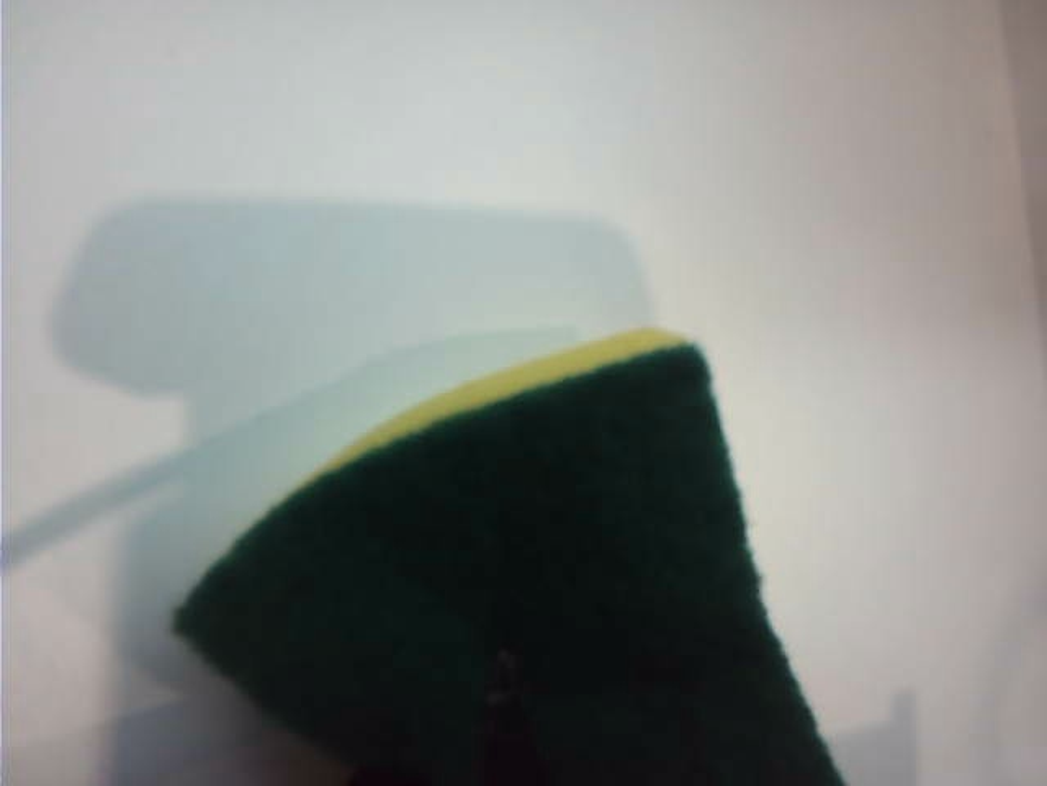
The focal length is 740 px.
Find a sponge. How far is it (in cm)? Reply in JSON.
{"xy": [543, 516], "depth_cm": 8.7}
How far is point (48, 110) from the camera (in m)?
0.094
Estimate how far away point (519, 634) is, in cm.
8.6
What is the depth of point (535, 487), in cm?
8.7
